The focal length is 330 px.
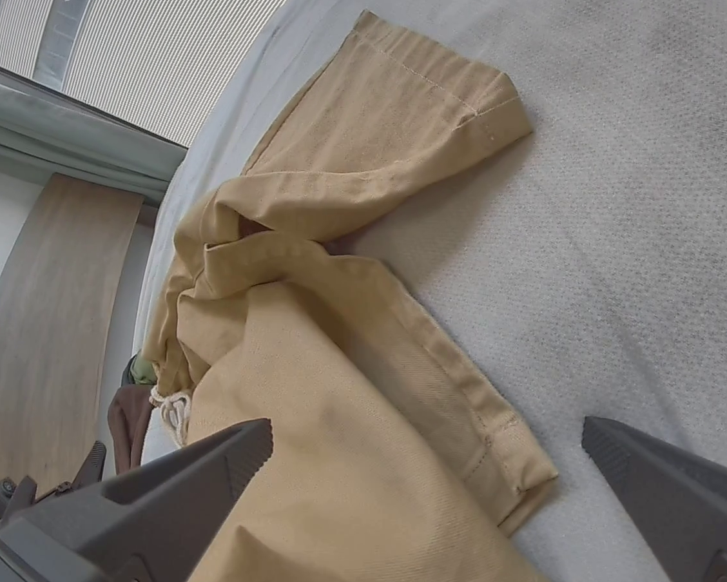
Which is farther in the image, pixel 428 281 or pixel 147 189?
pixel 147 189

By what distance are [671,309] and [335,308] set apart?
129 mm

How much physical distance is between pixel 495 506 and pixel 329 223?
12.2cm

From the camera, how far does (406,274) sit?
0.448ft

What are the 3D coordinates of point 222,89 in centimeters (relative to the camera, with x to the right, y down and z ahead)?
(-52.3, -68.2, 102.2)

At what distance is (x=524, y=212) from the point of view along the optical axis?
0.330 ft

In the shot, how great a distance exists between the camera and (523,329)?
96 mm

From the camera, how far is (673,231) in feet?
0.208

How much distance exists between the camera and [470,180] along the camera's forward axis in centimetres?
11.8

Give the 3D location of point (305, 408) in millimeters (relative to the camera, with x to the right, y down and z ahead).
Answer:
(-23, 46, 129)

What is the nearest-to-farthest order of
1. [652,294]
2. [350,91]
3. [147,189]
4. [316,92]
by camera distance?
[652,294] < [350,91] < [316,92] < [147,189]

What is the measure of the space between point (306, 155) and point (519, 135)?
0.148 metres

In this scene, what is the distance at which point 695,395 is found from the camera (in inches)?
2.19

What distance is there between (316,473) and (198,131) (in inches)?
53.09

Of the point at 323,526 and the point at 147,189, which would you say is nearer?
the point at 323,526

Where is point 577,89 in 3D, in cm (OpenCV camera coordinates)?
(7.3, -7.0, 8.8)

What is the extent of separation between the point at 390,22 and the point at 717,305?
26.3 cm

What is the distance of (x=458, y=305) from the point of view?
116mm

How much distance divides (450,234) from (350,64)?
18.2 cm

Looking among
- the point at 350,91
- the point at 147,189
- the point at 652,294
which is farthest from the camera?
the point at 147,189

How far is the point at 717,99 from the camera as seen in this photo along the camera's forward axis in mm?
51

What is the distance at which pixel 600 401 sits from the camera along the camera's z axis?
0.075 meters
